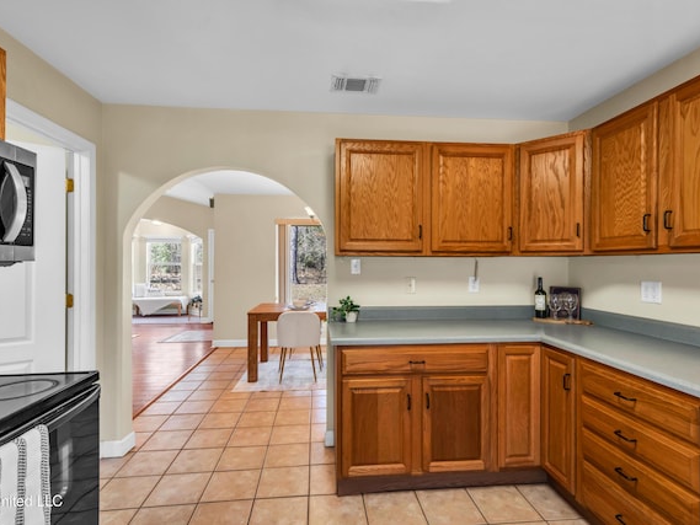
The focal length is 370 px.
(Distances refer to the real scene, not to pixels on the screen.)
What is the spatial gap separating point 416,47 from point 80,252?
234 cm

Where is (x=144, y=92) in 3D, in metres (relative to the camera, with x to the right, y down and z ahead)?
(-1.32, -1.09, 2.38)

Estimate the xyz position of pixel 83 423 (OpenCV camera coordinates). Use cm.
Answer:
(-87, 52, 121)

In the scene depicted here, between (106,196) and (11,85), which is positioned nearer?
(11,85)

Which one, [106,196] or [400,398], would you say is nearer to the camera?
[400,398]

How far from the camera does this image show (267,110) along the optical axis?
2.63 metres

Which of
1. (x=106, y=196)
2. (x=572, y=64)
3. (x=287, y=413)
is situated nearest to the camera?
(x=572, y=64)

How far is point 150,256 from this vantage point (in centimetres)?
975

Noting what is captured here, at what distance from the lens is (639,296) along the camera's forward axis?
2241 millimetres

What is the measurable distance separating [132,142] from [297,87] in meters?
1.22

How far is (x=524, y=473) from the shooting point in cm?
224

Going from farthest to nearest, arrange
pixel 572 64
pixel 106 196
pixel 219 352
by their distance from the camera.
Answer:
pixel 219 352 > pixel 106 196 > pixel 572 64

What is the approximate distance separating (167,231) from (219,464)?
8496 millimetres

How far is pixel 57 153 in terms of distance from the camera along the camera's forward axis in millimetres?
2255

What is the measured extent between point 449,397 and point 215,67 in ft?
7.48

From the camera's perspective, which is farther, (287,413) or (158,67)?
(287,413)

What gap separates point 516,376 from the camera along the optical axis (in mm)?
2165

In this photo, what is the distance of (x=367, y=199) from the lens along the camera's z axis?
2401mm

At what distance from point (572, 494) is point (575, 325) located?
1.03 metres

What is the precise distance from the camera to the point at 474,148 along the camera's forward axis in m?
2.45

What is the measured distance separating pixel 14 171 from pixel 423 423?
214cm

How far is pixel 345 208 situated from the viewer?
2396 millimetres

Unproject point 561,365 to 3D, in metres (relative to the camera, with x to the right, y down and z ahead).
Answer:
(1.14, 0.56, 2.02)
